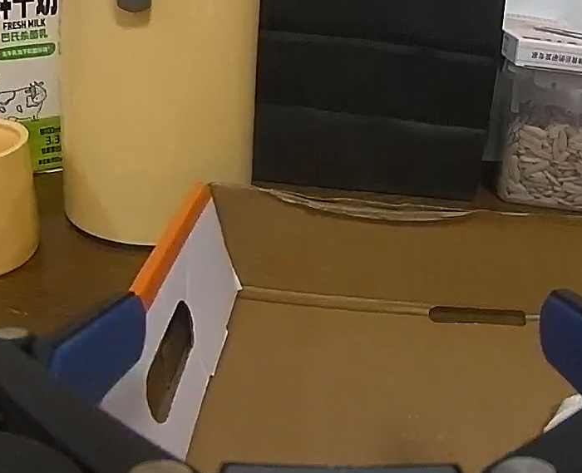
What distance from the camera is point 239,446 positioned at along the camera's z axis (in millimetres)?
262

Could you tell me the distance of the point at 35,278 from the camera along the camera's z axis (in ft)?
1.206

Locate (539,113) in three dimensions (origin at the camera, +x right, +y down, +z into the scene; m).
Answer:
(0.206, -0.099, 0.480)

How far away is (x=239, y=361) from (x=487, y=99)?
1.002ft

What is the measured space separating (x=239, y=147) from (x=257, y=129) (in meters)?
0.102

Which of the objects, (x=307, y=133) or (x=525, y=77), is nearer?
(x=525, y=77)

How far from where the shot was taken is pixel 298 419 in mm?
282

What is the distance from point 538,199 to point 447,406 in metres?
0.283

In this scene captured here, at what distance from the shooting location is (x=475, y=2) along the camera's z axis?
450 millimetres

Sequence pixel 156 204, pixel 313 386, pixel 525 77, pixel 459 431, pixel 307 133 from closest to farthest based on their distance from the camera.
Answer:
pixel 459 431
pixel 313 386
pixel 156 204
pixel 525 77
pixel 307 133

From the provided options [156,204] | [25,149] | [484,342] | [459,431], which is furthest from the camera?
[156,204]

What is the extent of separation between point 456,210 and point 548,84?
0.198 metres

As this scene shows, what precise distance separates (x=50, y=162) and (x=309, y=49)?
0.796 feet

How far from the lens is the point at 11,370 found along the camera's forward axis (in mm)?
88

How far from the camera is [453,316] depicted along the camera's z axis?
356 millimetres

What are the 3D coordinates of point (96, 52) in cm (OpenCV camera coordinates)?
(-12.2, -10.9, 35.7)

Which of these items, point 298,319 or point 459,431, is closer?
point 459,431

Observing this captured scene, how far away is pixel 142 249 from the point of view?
0.412m

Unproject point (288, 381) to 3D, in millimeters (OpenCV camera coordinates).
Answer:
(-2, 72, 304)

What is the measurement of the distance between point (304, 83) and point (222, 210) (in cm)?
20.0

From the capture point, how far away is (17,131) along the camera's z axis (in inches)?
14.96

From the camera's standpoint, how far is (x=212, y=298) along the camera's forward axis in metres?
0.319
